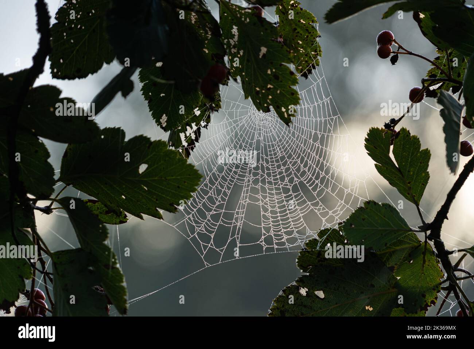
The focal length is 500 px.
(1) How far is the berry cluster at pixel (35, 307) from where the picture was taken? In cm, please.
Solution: 30.0
